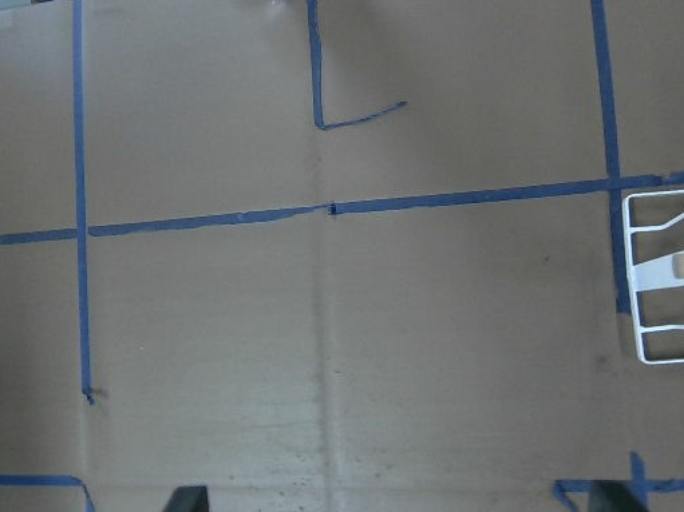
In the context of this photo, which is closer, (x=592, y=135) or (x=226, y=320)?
(x=592, y=135)

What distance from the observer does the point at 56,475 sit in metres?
0.601

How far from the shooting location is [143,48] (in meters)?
0.611

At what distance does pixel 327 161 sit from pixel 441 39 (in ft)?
0.469

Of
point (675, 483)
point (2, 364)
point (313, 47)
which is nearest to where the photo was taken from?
point (675, 483)

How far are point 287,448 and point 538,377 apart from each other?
22.5 centimetres

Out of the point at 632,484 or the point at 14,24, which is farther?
the point at 14,24

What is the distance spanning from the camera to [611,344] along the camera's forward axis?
49.1 cm

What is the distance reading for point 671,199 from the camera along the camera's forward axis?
48.7cm

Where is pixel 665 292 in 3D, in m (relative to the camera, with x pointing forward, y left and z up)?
(0.482, -0.253, -0.028)

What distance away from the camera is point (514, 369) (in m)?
0.507

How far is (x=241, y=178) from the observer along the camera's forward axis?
57.7 cm

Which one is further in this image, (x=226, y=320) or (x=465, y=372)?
(x=226, y=320)

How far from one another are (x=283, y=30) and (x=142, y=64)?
144 millimetres

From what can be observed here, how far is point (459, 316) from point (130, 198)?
33.1cm

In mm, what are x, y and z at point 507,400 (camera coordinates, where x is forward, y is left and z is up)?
(507, -136, -119)

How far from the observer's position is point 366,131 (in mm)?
552

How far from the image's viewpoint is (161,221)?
1.948 feet

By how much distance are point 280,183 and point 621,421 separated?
0.349 metres

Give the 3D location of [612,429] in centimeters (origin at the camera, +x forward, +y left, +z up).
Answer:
(48.6, -21.4, -13.8)

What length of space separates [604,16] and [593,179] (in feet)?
0.441

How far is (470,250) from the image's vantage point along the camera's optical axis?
0.523 m

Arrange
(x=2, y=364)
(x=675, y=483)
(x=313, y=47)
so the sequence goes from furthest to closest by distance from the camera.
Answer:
(x=2, y=364) → (x=313, y=47) → (x=675, y=483)
